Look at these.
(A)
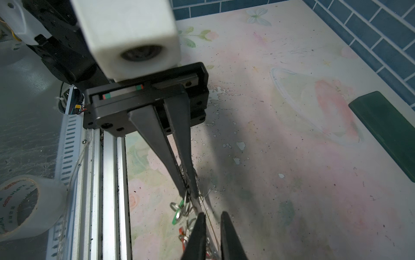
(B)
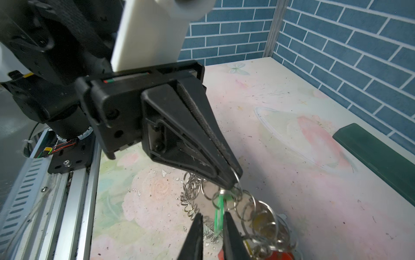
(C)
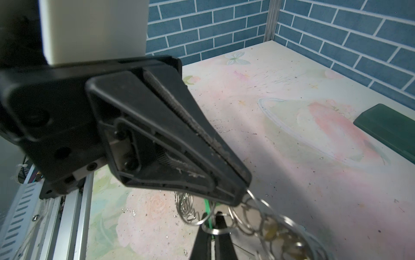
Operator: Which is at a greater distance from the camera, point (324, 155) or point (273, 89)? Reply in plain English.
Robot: Ranking point (324, 155) and point (273, 89) by depth, the farther comes out as point (273, 89).
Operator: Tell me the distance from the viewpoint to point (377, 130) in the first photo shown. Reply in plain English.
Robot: Point (377, 130) in the first photo shown is at a depth of 0.33 metres.
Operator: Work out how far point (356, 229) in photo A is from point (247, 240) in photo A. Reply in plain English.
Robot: The actual distance between point (356, 229) in photo A and point (247, 240) in photo A is close to 0.20 metres.
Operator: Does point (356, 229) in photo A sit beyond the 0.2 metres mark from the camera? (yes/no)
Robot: Yes.
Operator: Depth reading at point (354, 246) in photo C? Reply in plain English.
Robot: Relative to the camera, point (354, 246) in photo C sits at a depth of 0.20 metres.
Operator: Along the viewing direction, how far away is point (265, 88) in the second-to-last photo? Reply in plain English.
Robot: Measured from the camera, point (265, 88) in the second-to-last photo is 0.53 metres away.
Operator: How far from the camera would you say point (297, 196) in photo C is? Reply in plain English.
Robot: The depth of point (297, 196) in photo C is 0.24 metres.
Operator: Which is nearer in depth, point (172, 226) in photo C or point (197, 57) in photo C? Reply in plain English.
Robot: Between point (172, 226) in photo C and point (197, 57) in photo C, the one more in the foreground is point (172, 226) in photo C.
